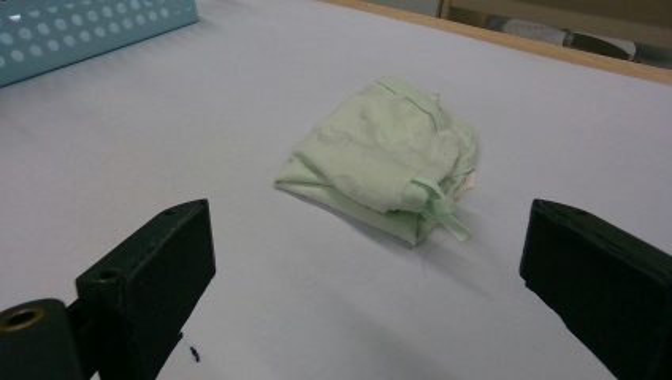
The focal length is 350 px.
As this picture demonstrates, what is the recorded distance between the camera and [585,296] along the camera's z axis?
0.239 ft

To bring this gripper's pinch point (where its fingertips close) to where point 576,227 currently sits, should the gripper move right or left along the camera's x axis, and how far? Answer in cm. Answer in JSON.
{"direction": "right", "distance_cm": 4.5}

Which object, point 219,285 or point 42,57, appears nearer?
point 219,285

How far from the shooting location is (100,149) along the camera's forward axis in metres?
0.249

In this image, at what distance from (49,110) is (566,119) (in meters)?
0.422

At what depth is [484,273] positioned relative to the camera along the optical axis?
0.562 feet

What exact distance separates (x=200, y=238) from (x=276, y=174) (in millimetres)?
143

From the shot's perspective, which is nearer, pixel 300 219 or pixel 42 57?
pixel 300 219

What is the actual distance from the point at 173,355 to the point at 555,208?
152 mm

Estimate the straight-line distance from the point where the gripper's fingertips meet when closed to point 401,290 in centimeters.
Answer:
7.2

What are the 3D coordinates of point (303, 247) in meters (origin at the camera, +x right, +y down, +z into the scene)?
(-0.017, 0.031, 0.184)

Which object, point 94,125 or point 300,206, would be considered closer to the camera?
point 300,206

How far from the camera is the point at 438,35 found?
1.278ft

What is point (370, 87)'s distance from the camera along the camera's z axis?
26.5 cm

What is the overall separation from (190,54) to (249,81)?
0.097 meters

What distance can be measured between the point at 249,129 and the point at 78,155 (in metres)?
0.122

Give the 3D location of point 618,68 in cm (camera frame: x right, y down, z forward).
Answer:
(30.3, -12.9, 36.6)

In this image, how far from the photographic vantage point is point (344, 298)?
163mm

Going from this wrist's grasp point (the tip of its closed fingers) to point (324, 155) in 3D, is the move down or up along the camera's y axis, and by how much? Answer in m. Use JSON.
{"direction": "up", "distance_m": 0.026}

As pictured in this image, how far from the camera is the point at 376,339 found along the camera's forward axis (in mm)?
149

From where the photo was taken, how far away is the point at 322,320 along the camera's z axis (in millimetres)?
156

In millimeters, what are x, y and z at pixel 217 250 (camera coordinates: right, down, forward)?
(-63, 33, 184)

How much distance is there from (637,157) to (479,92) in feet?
0.396

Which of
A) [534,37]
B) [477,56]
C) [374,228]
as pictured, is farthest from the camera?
[534,37]

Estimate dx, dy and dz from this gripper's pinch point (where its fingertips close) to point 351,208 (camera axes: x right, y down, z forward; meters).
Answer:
(0.000, 0.004, 0.082)

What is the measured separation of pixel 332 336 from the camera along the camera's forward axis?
0.150m

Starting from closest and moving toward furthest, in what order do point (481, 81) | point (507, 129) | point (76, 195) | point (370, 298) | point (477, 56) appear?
1. point (370, 298)
2. point (76, 195)
3. point (507, 129)
4. point (481, 81)
5. point (477, 56)
